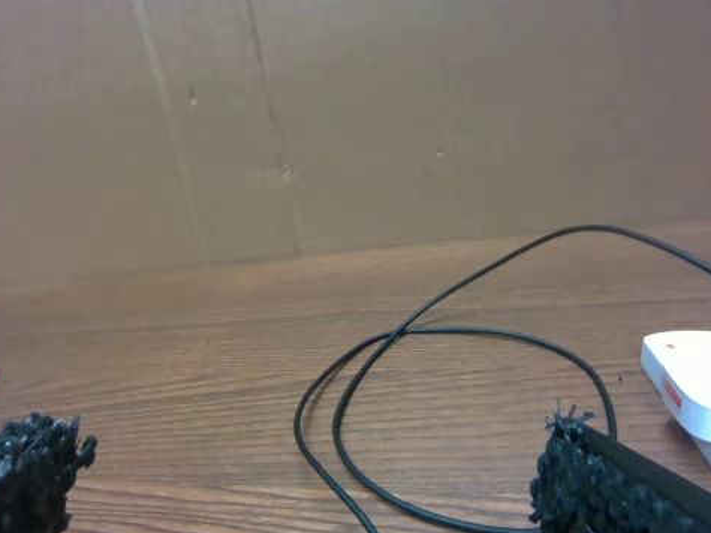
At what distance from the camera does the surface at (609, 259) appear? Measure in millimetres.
529
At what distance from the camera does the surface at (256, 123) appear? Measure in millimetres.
595
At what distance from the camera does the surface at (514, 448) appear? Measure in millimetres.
328
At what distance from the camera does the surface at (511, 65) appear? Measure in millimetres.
538
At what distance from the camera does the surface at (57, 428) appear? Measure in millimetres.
84
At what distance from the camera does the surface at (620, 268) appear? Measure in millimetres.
511
